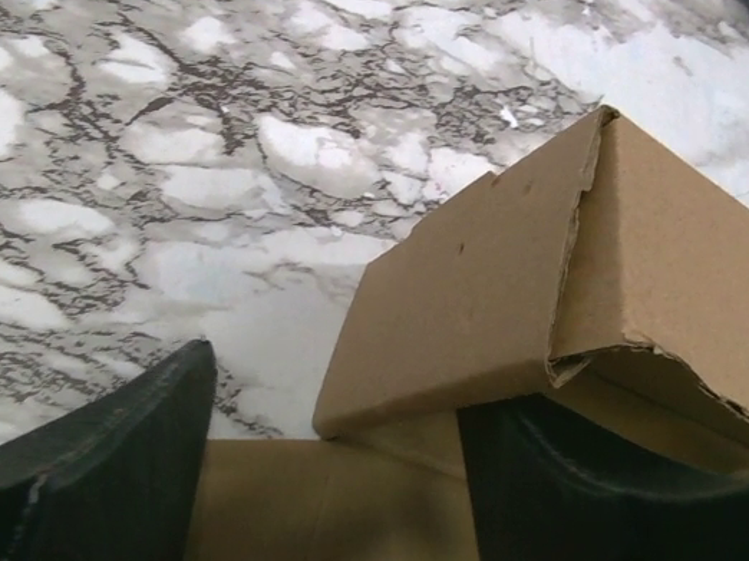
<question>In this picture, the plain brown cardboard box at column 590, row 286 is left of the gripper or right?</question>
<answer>right</answer>
